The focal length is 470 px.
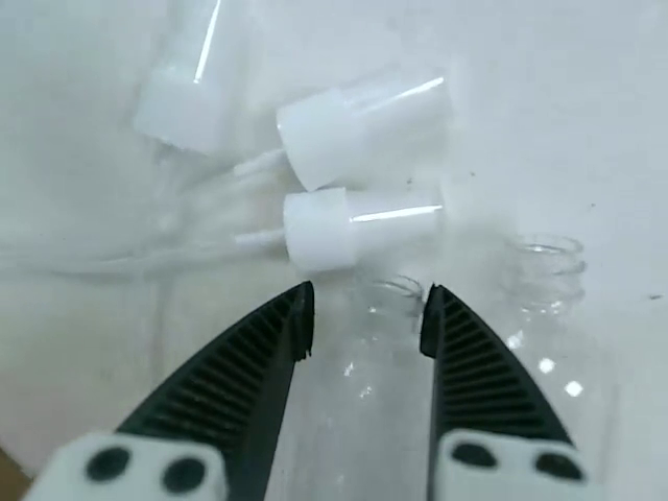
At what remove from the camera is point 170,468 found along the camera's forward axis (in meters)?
0.074

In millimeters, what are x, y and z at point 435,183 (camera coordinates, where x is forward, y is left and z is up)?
(147, -33, 19)

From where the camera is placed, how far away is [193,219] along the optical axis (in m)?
0.158

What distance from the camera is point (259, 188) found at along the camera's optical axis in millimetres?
153

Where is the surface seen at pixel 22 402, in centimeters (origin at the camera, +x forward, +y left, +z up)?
(18.4, 11.9, -6.1)

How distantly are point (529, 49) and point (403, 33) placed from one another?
0.037 metres

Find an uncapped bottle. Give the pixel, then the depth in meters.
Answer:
(365, 408), 0.164 meters

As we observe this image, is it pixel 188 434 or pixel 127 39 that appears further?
pixel 127 39

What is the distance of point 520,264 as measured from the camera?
0.148m

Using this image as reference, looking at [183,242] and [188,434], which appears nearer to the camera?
[188,434]

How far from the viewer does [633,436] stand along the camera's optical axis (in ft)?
0.523

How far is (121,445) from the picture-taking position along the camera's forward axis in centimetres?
7.8

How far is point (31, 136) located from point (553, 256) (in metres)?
0.173

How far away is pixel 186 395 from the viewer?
9.4cm

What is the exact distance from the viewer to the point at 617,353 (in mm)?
153

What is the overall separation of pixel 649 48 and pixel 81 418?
0.750 feet

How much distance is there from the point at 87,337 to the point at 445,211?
134 mm
